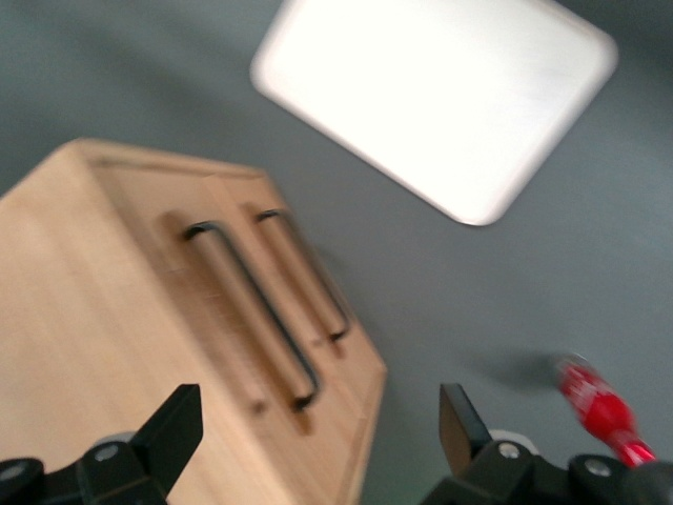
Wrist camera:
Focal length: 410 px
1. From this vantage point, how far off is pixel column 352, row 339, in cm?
Estimated at 53.5 cm.
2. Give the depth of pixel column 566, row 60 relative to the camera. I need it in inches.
That's 19.2 in.
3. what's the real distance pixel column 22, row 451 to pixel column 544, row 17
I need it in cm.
Straight line: 67.5 cm.
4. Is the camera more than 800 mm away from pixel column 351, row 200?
No.
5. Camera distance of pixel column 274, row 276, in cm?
The camera is 42.6 cm from pixel column 274, row 276.
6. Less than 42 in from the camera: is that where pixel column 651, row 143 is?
Yes.
